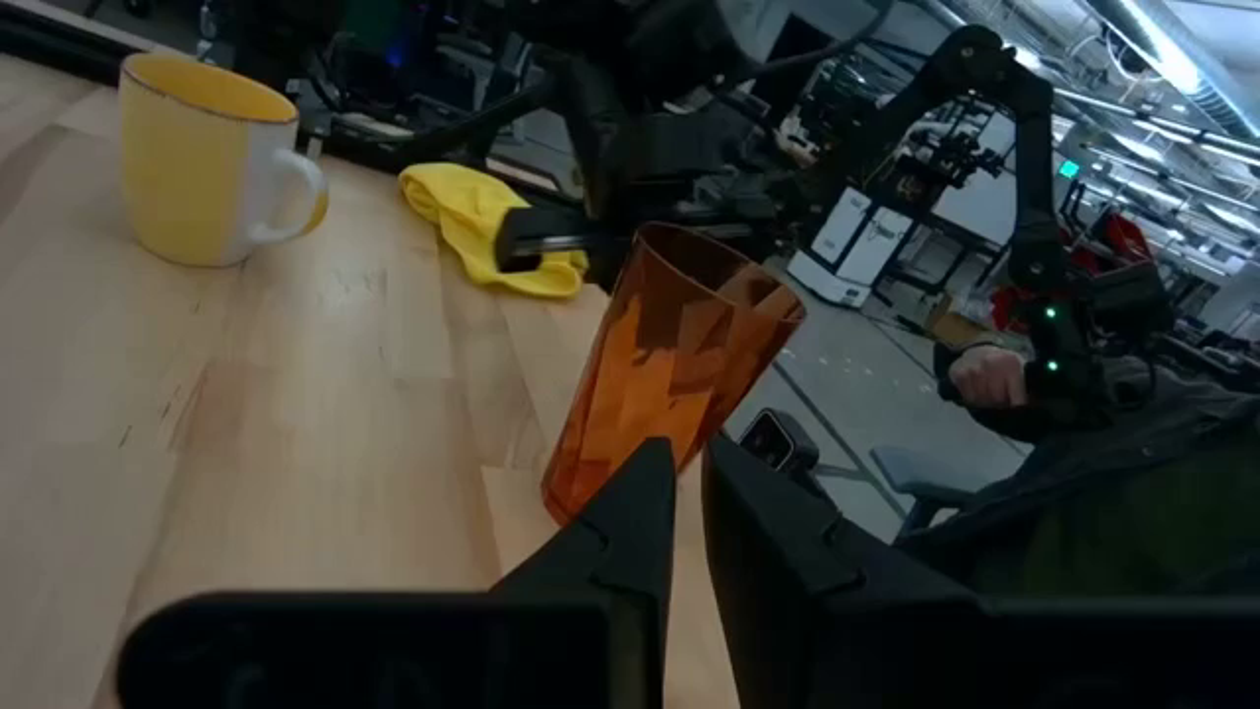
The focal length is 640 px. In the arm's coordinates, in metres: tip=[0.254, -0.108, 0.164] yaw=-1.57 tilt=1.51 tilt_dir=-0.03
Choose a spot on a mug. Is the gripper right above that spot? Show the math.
Mug: at (211, 160)
Going straight down, the gripper lands: below the image
Error right in the image ~ -0.231 m
Error up in the image ~ 0.275 m
Image right, in the arm's axes = (cos(yaw), sin(yaw)) = (cos(-1.57), sin(-1.57)) = (0.001, -1.000)
Image up, in the arm's axes = (-sin(yaw), cos(yaw)) = (1.000, 0.001)
Move = error right * image right + error up * image up = -0.231 * (0.001, -1.000) + 0.275 * (1.000, 0.001) = (0.275, 0.231) m
Target = tip + move = (0.254, -0.108) + (0.275, 0.231) = (0.529, 0.123) m
Length of the move = sqrt(0.275**2 + 0.231**2) = 0.359 m
Lined up (within 0.02 m)? 0.359 >= 0.02, so no
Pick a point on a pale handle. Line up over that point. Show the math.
Pale handle: at (290, 164)
Going straight down, the gripper lands: below the image
Error right in the image ~ -0.202 m
Error up in the image ~ 0.303 m
Image right, in the arm's axes = (cos(yaw), sin(yaw)) = (cos(-1.57), sin(-1.57)) = (0.001, -1.000)
Image up, in the arm's axes = (-sin(yaw), cos(yaw)) = (1.000, 0.001)
Move = error right * image right + error up * image up = -0.202 * (0.001, -1.000) + 0.303 * (1.000, 0.001) = (0.303, 0.202) m
Target = tip + move = (0.254, -0.108) + (0.303, 0.202) = (0.557, 0.094) m
Length of the move = sqrt(0.303**2 + 0.202**2) = 0.364 m
Lined up already (within 0.02 m)? 0.364 >= 0.02, so no
